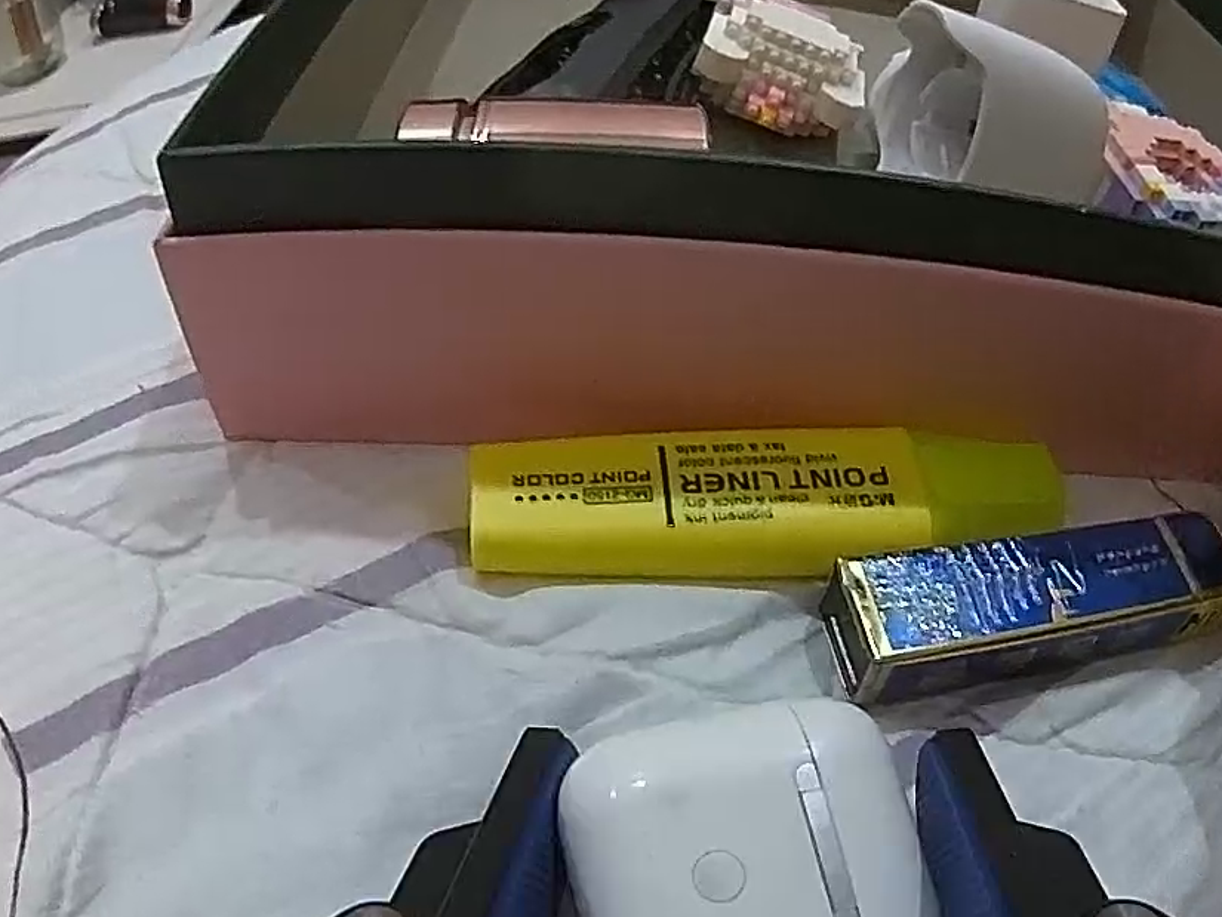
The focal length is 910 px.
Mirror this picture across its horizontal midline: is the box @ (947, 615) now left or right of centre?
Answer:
Right
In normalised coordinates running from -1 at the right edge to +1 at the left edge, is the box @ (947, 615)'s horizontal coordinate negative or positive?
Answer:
Negative
